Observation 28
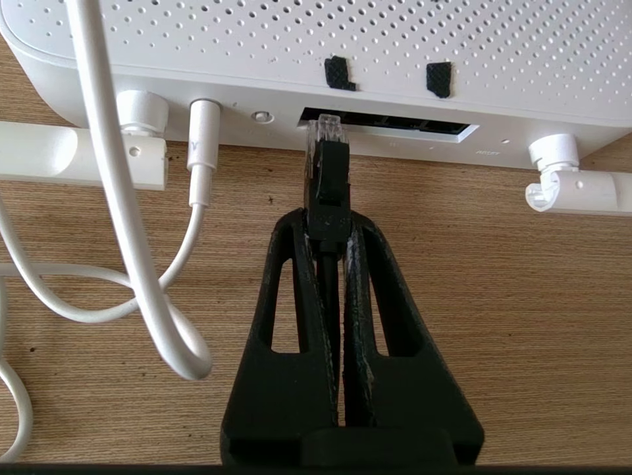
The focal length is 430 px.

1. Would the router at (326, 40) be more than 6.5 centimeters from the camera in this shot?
yep
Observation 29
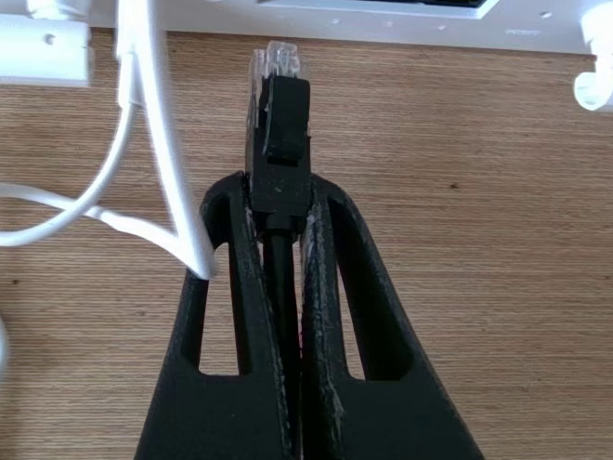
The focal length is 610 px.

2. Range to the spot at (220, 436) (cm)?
7.4 centimeters
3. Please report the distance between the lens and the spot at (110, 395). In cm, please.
14.2 centimeters
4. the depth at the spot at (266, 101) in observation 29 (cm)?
12.4 centimeters
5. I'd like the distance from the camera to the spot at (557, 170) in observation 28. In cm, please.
14.7 centimeters
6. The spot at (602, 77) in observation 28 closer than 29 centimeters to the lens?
yep
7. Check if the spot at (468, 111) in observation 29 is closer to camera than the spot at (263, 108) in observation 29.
nope
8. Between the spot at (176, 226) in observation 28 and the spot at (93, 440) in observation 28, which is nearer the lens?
the spot at (93, 440) in observation 28
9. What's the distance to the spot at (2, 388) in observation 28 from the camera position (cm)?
11.3 centimeters
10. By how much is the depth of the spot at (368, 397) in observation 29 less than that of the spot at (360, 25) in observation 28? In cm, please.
4.7 centimeters
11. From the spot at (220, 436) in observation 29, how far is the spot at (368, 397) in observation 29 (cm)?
2.1 centimeters
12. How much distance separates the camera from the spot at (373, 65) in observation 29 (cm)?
17.4 centimeters
